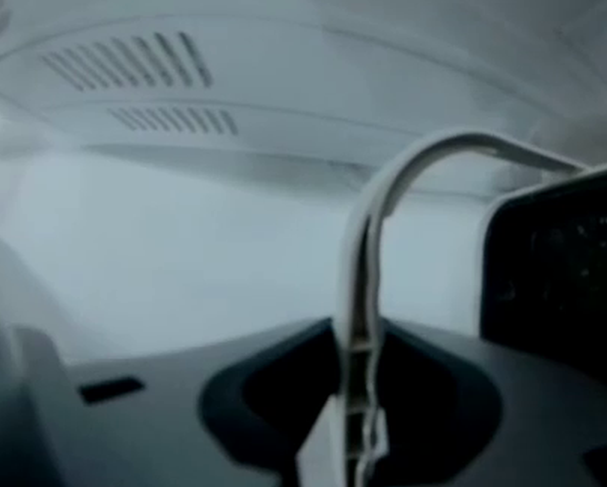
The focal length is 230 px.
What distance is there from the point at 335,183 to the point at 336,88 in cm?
14.7

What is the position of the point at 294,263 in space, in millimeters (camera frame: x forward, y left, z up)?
(268, 11, -23)

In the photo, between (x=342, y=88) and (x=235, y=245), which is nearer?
(x=342, y=88)

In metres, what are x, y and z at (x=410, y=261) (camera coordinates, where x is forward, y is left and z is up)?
(0.268, -0.134, -0.026)

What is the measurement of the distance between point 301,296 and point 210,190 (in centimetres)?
16.4

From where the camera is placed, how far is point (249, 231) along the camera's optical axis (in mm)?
266

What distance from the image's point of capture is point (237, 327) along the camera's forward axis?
10.50 inches

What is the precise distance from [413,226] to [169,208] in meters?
0.303

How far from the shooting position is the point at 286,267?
26.8 cm

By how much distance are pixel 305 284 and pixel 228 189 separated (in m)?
0.143

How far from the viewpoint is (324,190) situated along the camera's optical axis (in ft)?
0.877

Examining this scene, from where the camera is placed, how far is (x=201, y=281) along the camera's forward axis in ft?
0.871

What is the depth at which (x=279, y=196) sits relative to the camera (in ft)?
0.875

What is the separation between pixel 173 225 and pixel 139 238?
0.166 feet

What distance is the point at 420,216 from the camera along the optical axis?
0.872 feet

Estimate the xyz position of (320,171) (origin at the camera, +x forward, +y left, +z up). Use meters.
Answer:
(0.266, -0.018, 0.087)

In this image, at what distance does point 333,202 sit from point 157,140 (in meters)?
0.230

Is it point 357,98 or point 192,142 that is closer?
point 357,98

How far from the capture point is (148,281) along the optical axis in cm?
26.3

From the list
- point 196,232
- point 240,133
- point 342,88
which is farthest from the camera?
point 196,232

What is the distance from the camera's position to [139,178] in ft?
0.854

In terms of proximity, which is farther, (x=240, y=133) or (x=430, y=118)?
(x=240, y=133)

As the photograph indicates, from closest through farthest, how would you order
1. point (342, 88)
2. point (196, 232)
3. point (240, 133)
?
point (342, 88) < point (240, 133) < point (196, 232)
